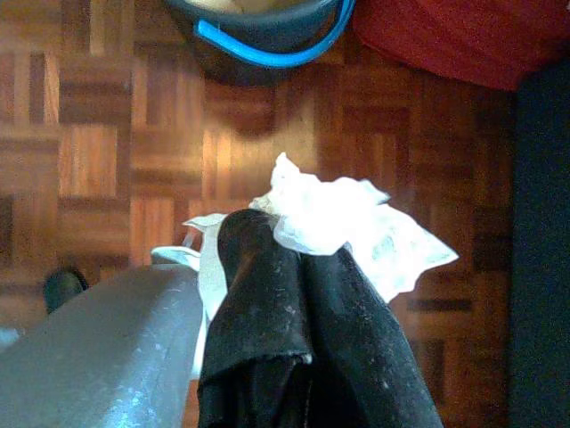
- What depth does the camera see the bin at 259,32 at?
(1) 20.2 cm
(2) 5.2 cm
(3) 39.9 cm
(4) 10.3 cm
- (3)
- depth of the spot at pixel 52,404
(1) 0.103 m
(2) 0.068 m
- (1)
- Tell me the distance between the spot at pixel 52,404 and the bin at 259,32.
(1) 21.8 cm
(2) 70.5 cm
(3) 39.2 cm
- (3)
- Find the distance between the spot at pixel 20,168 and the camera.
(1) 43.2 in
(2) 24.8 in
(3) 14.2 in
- (2)
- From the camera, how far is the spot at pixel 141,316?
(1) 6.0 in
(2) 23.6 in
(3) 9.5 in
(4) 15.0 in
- (1)
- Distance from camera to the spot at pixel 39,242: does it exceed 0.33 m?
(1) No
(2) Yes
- (2)
